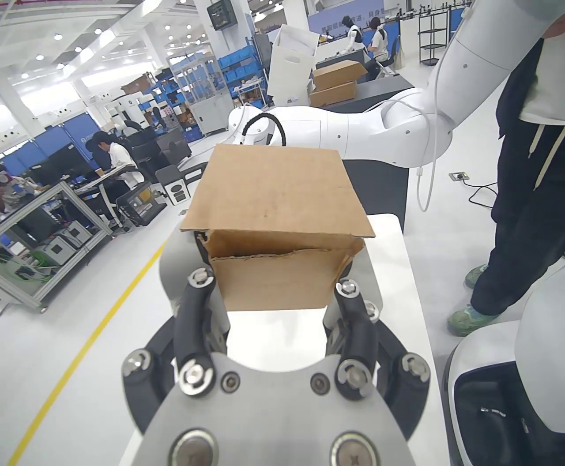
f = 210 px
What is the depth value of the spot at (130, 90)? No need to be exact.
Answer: approx. 213 in
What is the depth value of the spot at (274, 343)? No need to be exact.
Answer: approx. 19 in
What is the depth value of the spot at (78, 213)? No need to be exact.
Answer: approx. 106 in
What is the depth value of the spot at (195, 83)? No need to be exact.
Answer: approx. 212 in
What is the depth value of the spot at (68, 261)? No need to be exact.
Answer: approx. 95 in
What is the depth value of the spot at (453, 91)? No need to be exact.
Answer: approx. 11 in
